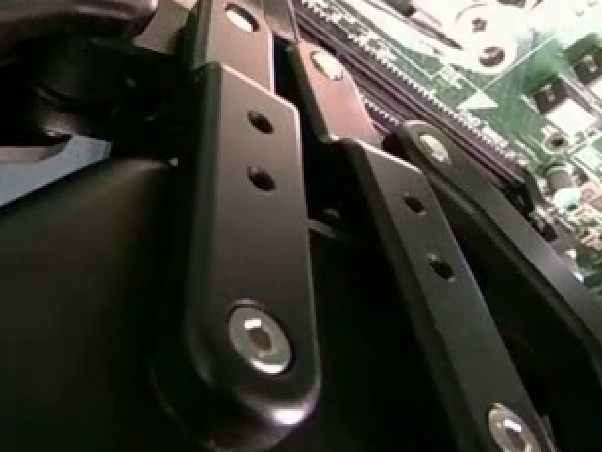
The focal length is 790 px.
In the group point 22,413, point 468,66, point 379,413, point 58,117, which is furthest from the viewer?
point 468,66

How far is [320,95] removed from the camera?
0.411 feet

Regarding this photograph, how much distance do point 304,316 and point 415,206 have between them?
1.46 inches

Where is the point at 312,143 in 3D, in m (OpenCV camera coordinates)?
(0.002, -0.012, 0.117)

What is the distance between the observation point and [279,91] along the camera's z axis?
0.421 ft

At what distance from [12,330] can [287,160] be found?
4.3 centimetres

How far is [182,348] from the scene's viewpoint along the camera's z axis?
2.70 inches

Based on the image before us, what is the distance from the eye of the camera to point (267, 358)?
0.071 meters

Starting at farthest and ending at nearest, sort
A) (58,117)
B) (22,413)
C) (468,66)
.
(468,66) → (58,117) → (22,413)

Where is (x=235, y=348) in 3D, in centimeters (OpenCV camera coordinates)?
(-0.6, 1.1, 7.0)

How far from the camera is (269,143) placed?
98mm

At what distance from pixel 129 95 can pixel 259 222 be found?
4.1 cm

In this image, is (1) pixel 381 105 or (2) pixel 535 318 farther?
(1) pixel 381 105

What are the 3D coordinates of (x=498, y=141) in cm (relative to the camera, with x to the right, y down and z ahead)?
(4.6, -2.0, 19.2)

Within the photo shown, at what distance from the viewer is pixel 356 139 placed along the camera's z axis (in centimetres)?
12.2

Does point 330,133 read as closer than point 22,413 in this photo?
No

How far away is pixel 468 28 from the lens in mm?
163

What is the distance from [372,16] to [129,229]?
97 mm

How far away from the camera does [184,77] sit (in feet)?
0.356

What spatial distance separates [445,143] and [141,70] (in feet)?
0.184

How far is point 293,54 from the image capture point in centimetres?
13.2

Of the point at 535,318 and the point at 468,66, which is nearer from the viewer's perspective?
the point at 535,318
